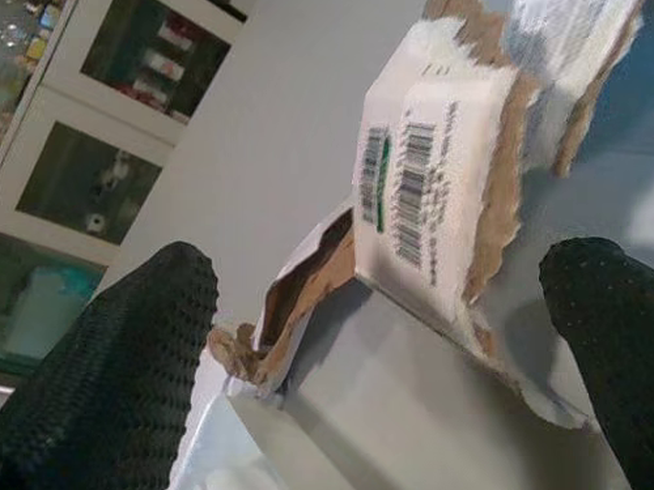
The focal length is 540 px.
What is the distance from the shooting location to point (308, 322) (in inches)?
8.83

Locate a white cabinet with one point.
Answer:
(115,109)

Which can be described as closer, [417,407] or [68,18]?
[417,407]

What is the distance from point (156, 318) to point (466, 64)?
81 millimetres

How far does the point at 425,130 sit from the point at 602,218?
0.050 meters

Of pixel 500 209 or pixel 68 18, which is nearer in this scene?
pixel 500 209

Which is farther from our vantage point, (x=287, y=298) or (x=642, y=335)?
(x=287, y=298)

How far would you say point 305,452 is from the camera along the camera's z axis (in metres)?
0.188

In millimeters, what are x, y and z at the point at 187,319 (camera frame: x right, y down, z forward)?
(-23, 12, 90)

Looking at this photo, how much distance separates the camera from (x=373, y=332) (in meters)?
0.186

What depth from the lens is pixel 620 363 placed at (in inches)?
2.98

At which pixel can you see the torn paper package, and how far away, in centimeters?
(442, 187), 11.2 centimeters

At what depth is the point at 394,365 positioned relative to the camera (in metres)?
0.170

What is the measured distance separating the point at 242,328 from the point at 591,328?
0.176m

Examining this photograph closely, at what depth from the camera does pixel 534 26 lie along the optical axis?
126mm

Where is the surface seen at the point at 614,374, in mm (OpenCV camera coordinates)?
(42, 19, 77)

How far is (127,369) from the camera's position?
70 mm

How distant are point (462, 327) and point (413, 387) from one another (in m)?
0.054

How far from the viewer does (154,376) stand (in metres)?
0.076
